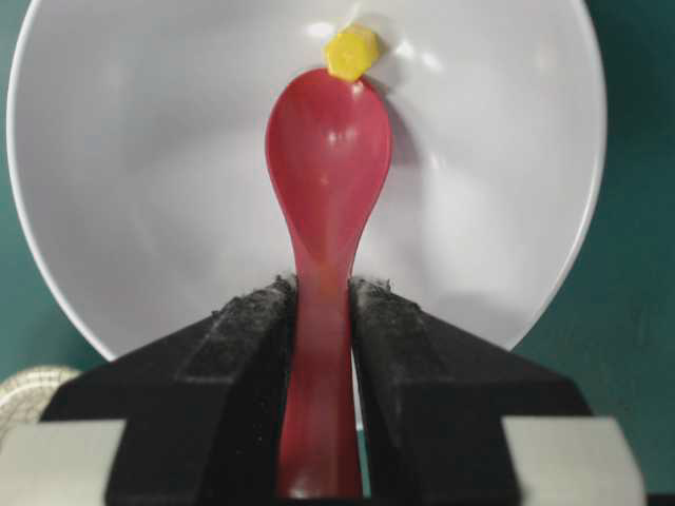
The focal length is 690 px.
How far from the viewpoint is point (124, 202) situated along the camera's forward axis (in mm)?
204

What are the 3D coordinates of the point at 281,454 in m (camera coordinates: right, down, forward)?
(-0.009, 0.034, 0.122)

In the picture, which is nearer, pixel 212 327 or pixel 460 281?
pixel 212 327

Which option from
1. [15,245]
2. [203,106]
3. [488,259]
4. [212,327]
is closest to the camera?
[212,327]

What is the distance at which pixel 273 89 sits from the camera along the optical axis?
0.217 m

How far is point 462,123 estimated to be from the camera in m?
0.203

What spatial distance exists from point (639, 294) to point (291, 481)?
15.5 centimetres

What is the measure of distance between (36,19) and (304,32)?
0.076 meters

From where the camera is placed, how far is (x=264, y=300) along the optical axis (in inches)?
5.00

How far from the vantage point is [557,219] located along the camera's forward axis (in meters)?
0.167

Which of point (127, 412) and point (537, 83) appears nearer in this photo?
point (127, 412)

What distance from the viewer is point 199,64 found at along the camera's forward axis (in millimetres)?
209

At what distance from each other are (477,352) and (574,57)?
94 mm

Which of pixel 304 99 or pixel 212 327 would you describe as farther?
pixel 304 99

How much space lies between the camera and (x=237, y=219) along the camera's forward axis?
0.720ft

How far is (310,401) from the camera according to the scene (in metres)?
0.128

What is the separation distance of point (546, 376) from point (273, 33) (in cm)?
15.8

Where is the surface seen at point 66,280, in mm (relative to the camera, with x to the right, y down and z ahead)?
(-73, 5, 188)

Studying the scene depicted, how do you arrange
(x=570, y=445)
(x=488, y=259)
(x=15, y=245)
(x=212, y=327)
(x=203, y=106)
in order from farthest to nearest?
(x=15, y=245) > (x=203, y=106) > (x=488, y=259) > (x=212, y=327) > (x=570, y=445)

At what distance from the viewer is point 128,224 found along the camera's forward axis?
0.668 feet

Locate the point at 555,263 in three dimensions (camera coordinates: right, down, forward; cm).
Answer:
(5.3, 0.0, 16.5)

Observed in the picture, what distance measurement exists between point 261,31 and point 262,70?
0.012 m

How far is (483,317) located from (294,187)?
59 mm
